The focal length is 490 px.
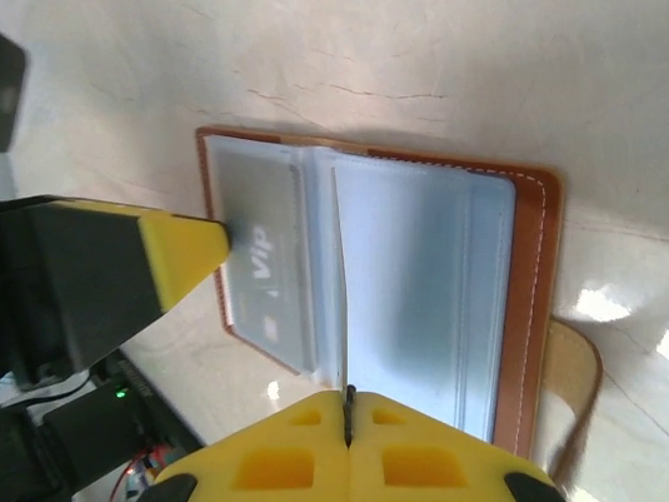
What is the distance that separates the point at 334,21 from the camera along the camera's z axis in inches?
5.89

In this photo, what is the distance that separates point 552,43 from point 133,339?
1.179 ft

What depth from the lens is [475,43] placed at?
0.396 ft

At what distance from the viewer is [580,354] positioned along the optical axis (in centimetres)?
12.5

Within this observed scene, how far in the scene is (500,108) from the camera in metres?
0.122

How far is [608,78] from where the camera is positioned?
10.3 cm

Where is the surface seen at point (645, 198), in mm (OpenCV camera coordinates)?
(68, -12, 105)

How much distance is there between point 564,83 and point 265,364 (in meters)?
0.188

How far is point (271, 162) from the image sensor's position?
0.175 meters

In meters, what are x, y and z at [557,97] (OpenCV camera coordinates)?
(0.052, -0.036, 0.112)

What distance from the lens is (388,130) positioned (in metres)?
0.149

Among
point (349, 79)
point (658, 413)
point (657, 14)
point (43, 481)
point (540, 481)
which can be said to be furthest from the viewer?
point (43, 481)

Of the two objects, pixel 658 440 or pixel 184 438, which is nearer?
pixel 658 440

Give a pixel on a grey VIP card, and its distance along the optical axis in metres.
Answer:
(265, 264), 0.199 metres

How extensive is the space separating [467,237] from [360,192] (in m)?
0.037

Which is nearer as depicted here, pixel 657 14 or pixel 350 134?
pixel 657 14

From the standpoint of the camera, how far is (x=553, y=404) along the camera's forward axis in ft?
0.449

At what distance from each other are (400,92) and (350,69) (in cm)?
2.1

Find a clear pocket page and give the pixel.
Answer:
(337,284)
